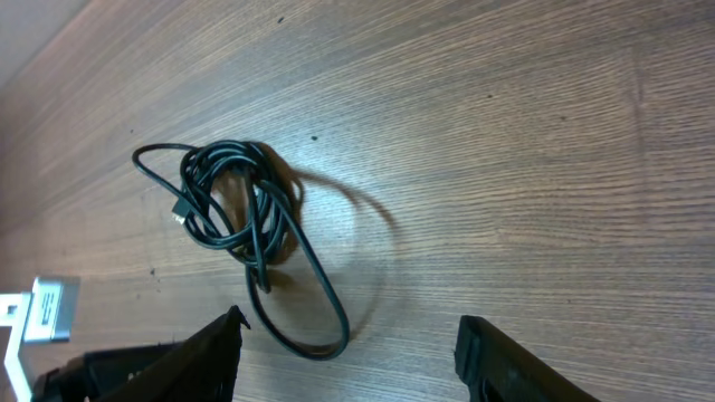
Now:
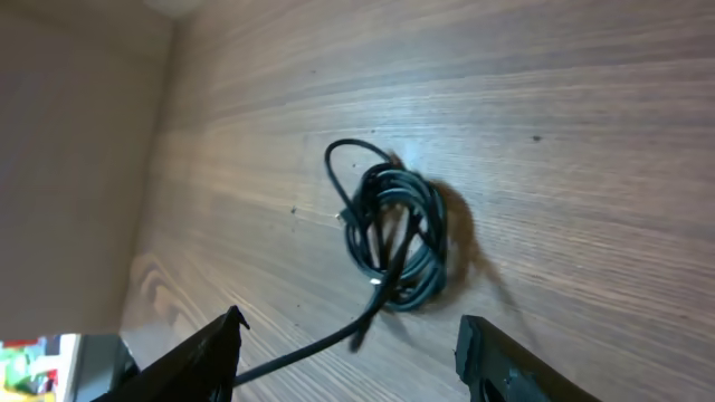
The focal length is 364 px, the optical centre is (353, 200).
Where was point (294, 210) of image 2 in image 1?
[153, 271]
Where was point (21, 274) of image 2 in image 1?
out of view
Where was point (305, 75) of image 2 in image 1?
[125, 135]
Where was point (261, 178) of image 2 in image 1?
[115, 249]
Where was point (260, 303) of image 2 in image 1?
hidden
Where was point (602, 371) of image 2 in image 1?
[416, 312]
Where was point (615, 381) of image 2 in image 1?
[425, 316]
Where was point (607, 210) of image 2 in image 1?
[379, 181]
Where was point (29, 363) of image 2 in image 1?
out of view
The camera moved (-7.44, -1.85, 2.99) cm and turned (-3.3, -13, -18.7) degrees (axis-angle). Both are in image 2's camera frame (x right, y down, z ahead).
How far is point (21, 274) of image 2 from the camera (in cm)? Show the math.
Same point in image 1: out of view, so can't triangulate
Depth by eye ≈ 76.3 cm
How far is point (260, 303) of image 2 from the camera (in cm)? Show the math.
Same point in image 1: hidden, so can't triangulate
Depth by eye ≈ 47.3 cm
